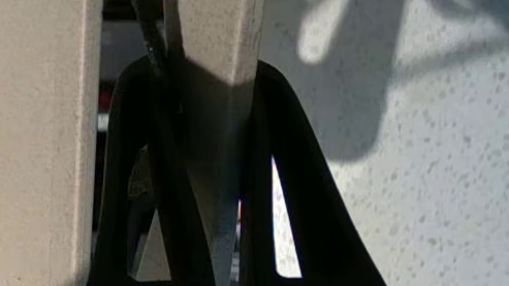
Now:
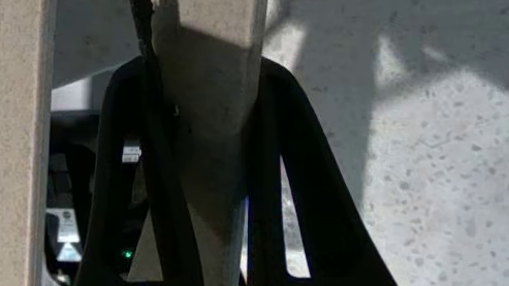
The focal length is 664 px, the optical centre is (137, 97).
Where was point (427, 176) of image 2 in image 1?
[354, 65]
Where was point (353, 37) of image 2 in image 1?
out of view
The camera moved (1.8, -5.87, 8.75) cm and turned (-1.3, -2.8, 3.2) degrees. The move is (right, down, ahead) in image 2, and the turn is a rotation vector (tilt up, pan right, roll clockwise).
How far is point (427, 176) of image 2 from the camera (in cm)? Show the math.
Same point in image 1: (354, 65)
Lens distortion: small
With the camera's turn undone = (354, 65) rotated by (1.3, 2.8, -3.2) degrees = (388, 36)
Parallax in y = 36 - 176 = -140 px
Pixels from centre = 36 - 97 = -61 px
Depth = (focal length * move down - pixels from centre * move ahead) / parallax = (664 * (-5.87) - (-61) * 8.75) / (-140) = (-3897.68 - (-533.75)) / (-140) = -3363.93 / (-140) = 24.0 cm
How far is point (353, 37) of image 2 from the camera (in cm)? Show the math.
Same point in image 1: out of view, so can't triangulate
Depth by eye ~ 23.0 cm
